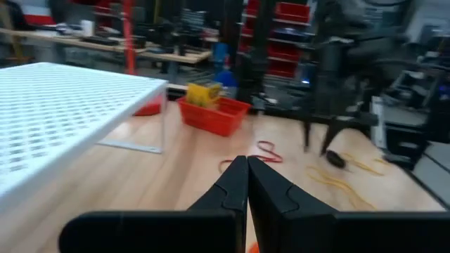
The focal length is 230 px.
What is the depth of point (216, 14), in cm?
337.4
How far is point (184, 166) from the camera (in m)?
0.403
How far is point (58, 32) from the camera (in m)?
2.009
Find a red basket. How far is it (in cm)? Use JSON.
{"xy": [221, 120], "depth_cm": 51.1}
